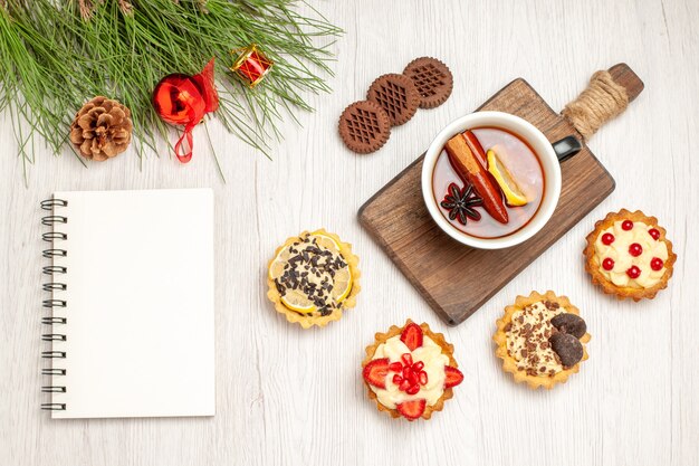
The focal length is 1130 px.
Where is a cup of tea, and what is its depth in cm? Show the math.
Pixel: (492, 179)
Opposite edges: (424, 201), (581, 148)
Apparent span = sqrt((581 - 424)^2 + (201 - 148)^2) = 166 px
Actual span: about 14.4 cm
Distance from the camera = focal length * actual span / apparent span = 1130 * 14.4 / 166 = 98.0 cm
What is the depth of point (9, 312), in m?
1.03
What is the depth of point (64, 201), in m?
1.02
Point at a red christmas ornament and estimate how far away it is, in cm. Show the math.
Pixel: (185, 103)
Opposite edges: (178, 159), (211, 58)
Apparent span = sqrt((211 - 178)^2 + (159 - 58)^2) = 106 px
Actual span: about 9.4 cm
Distance from the camera = focal length * actual span / apparent span = 1130 * 9.4 / 106 = 100.2 cm
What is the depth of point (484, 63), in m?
1.05
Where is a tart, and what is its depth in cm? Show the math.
Pixel: (410, 371)
Opposite edges: (375, 336), (443, 405)
Apparent span = sqrt((443 - 375)^2 + (405 - 336)^2) = 97 px
Actual span: about 8.4 cm
Distance from the camera = focal length * actual span / apparent span = 1130 * 8.4 / 97 = 97.9 cm
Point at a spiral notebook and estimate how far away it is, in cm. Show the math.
Pixel: (128, 303)
Opposite edges: (128, 191), (128, 415)
Apparent span = 415 - 191 = 224 px
Actual span: about 20.3 cm
Distance from the camera = focal length * actual span / apparent span = 1130 * 20.3 / 224 = 102.4 cm
